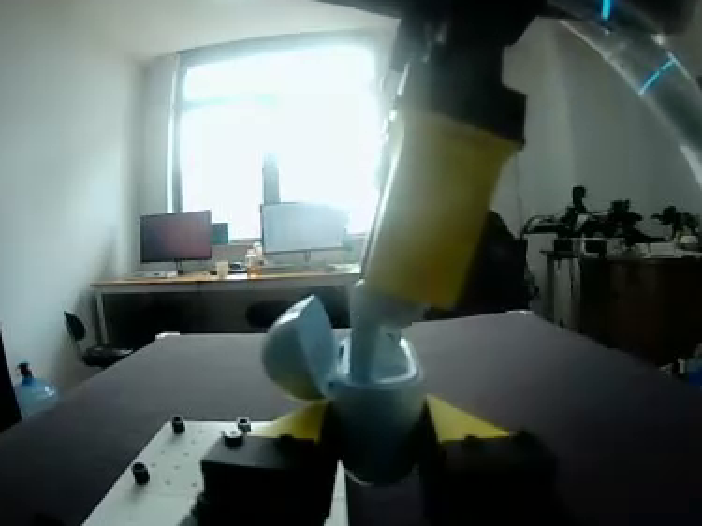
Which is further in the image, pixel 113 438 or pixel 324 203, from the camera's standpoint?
pixel 324 203

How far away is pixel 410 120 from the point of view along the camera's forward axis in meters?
0.073

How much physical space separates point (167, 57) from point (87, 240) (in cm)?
170.3

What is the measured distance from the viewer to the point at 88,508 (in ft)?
0.581

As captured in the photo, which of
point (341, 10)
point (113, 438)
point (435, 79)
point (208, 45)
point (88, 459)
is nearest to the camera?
point (435, 79)

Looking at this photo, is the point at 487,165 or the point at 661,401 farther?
the point at 661,401

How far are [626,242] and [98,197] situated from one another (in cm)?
320.6

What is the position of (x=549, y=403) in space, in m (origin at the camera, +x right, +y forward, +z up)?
(0.177, 0.308, -0.129)

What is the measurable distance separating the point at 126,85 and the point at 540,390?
3302 mm

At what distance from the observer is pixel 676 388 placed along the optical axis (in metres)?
0.265

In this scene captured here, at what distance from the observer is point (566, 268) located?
2032 millimetres

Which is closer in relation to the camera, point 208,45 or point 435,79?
point 435,79

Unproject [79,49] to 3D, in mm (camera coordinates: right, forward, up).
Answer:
(-1830, 1858, 1378)

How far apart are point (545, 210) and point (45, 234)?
3268 mm

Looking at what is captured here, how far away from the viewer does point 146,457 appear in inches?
9.59

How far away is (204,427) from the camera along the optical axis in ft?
0.995

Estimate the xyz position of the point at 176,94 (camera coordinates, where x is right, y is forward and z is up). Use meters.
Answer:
(-1.461, 2.821, 1.373)

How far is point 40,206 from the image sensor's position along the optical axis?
5.504 ft

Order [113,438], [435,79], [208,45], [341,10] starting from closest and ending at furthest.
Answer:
[435,79]
[113,438]
[341,10]
[208,45]

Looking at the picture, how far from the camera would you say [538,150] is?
101.50 inches

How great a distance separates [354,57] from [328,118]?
0.547 meters

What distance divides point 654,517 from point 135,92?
353.6 cm

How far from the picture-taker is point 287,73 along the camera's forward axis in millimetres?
2771
